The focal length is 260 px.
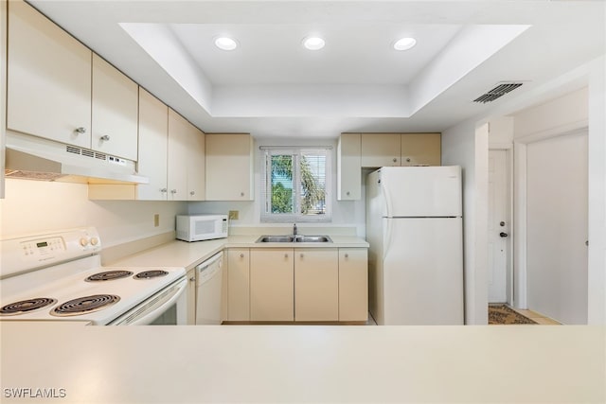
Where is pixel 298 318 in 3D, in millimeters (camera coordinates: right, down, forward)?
(-42, 1144, 2529)

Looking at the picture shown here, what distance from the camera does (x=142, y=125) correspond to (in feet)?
5.58

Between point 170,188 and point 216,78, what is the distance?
983mm

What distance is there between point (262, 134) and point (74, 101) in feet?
6.17

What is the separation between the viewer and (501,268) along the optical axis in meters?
3.08

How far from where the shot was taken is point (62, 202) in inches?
59.1

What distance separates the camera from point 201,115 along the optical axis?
2.25 m

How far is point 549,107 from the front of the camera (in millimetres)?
2566

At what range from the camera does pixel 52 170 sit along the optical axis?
3.15 ft

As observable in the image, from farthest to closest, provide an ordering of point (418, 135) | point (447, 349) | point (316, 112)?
1. point (418, 135)
2. point (316, 112)
3. point (447, 349)

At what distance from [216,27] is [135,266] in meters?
1.59

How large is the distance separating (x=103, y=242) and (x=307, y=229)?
1985 mm

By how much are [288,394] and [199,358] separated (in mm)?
242

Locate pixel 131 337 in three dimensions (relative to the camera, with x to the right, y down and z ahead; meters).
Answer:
(-0.47, 0.37, 0.70)

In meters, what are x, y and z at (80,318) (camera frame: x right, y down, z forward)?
(-0.84, 0.44, 0.97)

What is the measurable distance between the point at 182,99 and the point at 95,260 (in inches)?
48.3

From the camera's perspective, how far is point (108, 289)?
1.29 m

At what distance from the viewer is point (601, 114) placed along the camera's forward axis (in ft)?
4.38

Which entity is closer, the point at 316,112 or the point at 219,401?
the point at 219,401

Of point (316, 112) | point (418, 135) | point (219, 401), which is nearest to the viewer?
point (219, 401)

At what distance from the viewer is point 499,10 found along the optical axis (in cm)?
100

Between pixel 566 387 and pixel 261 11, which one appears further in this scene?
pixel 261 11

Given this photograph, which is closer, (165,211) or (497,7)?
(497,7)
